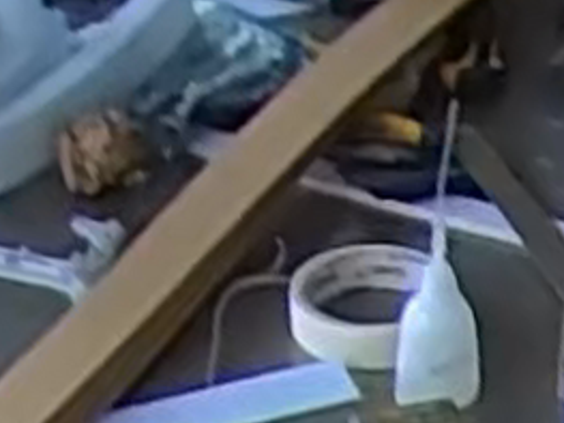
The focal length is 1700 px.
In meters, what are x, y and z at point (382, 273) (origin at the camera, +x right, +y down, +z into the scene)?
(0.056, 0.034, 0.934)

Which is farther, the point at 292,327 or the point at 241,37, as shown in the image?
the point at 241,37

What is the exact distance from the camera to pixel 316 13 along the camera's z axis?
1.275m

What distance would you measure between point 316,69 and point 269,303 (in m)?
0.320

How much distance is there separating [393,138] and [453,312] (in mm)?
246

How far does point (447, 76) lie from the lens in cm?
113.3

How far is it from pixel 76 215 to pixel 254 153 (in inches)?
4.87

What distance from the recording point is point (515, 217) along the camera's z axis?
100.2cm

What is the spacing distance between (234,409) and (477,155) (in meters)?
0.318

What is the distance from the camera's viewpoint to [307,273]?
0.924 metres

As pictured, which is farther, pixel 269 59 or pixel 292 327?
pixel 269 59

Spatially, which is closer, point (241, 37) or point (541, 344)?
point (541, 344)

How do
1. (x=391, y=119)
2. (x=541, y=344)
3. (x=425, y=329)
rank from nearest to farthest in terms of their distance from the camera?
(x=425, y=329) < (x=541, y=344) < (x=391, y=119)

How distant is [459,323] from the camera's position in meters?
0.842

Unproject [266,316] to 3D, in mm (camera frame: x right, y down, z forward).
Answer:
(-8, 57, 913)

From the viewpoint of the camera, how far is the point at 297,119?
1139mm

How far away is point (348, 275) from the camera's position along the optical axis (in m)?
0.934

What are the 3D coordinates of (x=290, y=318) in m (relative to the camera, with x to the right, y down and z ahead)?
(0.005, 0.057, 0.907)

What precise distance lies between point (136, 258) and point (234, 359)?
0.296ft

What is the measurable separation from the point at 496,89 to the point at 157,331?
35.5cm

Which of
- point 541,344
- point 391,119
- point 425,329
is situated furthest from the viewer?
point 391,119

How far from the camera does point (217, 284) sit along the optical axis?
954 millimetres

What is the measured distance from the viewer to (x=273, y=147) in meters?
1.101
